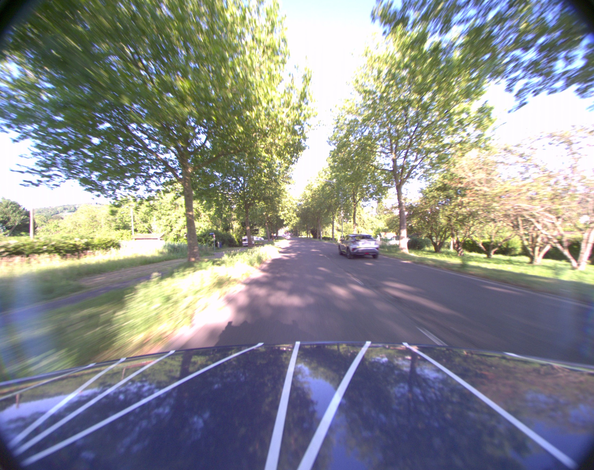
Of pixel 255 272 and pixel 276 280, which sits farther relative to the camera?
pixel 255 272

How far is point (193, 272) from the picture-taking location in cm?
908

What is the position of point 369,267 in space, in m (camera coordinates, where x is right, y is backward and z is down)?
(3.38, -9.89, 1.42)

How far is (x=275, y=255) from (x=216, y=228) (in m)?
30.1

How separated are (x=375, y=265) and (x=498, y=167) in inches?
641

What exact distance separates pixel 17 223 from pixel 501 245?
111296mm

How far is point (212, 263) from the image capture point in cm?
1139

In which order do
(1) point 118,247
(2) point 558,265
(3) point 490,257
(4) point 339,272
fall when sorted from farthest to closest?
(1) point 118,247, (3) point 490,257, (2) point 558,265, (4) point 339,272

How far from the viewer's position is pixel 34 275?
1137 cm

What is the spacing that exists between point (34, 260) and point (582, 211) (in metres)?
41.0

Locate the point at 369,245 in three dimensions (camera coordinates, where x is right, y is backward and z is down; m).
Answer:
(3.75, -10.89, 0.44)

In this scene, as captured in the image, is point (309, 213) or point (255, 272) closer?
point (255, 272)

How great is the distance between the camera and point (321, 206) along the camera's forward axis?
45.8 meters

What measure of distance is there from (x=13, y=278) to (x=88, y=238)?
569 inches

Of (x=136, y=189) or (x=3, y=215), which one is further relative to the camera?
(x=3, y=215)

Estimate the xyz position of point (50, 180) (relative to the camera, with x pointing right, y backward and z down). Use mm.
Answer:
(-10292, -8671, -2354)

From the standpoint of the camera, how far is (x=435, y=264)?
9349 millimetres

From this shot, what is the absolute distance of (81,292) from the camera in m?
10.7

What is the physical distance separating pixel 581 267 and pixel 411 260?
1234cm

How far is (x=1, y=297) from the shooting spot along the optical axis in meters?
8.68

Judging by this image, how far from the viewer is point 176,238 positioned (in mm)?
36579

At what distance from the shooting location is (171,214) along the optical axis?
38.1 m

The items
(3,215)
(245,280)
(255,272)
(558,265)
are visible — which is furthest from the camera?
(3,215)
